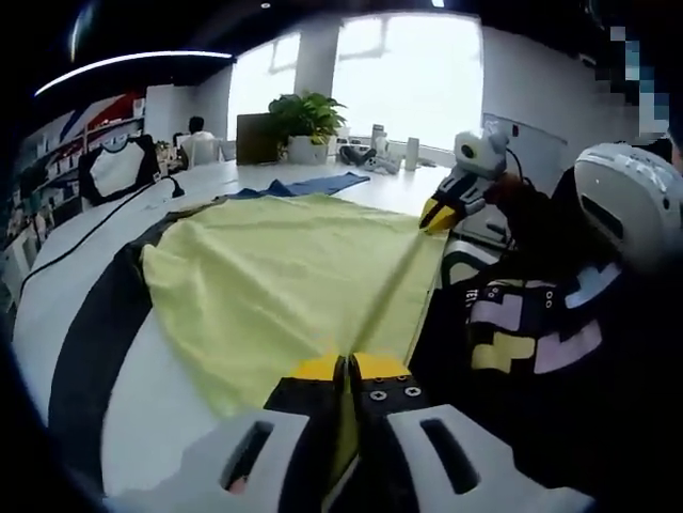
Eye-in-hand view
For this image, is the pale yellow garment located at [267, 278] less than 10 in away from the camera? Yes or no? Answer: yes
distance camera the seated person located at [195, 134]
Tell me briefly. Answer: Close to 79.3 in.
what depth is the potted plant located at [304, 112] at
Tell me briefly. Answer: Around 32.9 in.
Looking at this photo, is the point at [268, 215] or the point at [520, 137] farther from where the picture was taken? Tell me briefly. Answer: The point at [520, 137] is deeper.
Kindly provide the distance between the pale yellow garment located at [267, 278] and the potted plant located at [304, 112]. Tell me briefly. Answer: It comes to 36.1 in.
